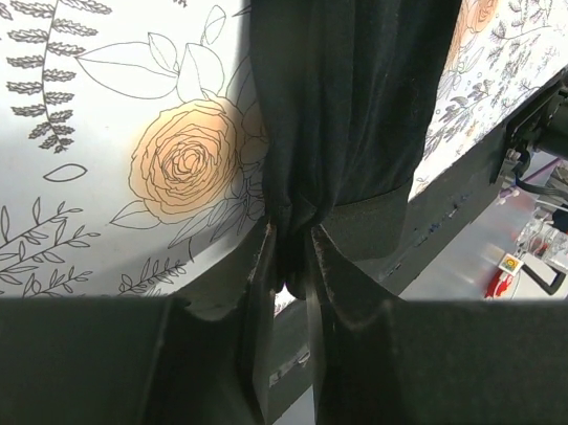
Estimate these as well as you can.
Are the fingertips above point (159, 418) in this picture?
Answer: yes
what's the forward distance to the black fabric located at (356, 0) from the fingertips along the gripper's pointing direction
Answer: 3.1cm
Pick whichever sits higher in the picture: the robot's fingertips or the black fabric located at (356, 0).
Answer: the black fabric located at (356, 0)
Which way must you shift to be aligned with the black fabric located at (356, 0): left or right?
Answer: right
